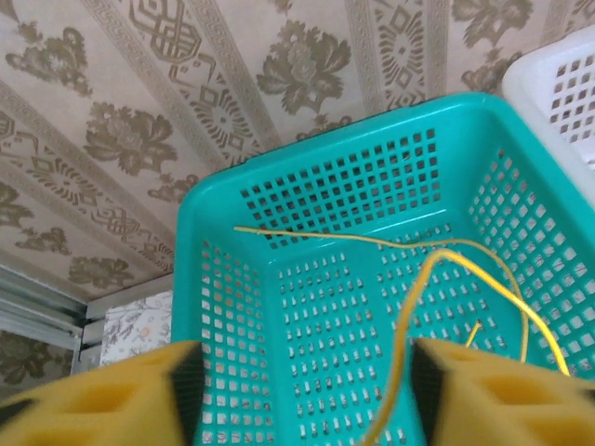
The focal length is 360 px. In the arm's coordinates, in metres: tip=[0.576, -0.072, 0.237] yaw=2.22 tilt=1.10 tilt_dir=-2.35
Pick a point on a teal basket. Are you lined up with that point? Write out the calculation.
Teal basket: pixel (292, 315)
Going straight down, the gripper lands at: (388, 436)
Error right in the picture ≈ -0.072 m
Error up in the picture ≈ 0.097 m
Picture right, in the arm's axes = (cos(yaw), sin(yaw)) = (cos(2.22), sin(2.22)) = (-0.605, 0.797)
Picture up, in the arm's axes = (-sin(yaw), cos(yaw)) = (-0.797, -0.605)
Move = error right × picture right + error up × picture up = -0.072 × (-0.605, 0.797) + 0.097 × (-0.797, -0.605) = (-0.034, -0.116) m
New position = tip + move = (0.576, -0.072) + (-0.034, -0.116) = (0.542, -0.188) m
Distance to move = √((-0.034)² + (-0.116)²) = 0.121 m
Lined up (within 0.02 m)? 0.121 ≥ 0.02, so no
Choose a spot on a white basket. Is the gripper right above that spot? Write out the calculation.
White basket: pixel (548, 85)
Going straight down, the gripper lands at: (388, 436)
Error right in the picture ≈ 0.166 m
Error up in the picture ≈ 0.224 m
Picture right, in the arm's axes = (cos(yaw), sin(yaw)) = (cos(2.22), sin(2.22)) = (-0.605, 0.797)
Picture up, in the arm's axes = (-sin(yaw), cos(yaw)) = (-0.797, -0.605)
Move = error right × picture right + error up × picture up = 0.166 × (-0.605, 0.797) + 0.224 × (-0.797, -0.605) = (-0.279, -0.003) m
New position = tip + move = (0.576, -0.072) + (-0.279, -0.003) = (0.297, -0.075) m
Distance to move = √((-0.279)² + (-0.003)²) = 0.279 m
Lined up (within 0.02 m)? 0.279 ≥ 0.02, so no
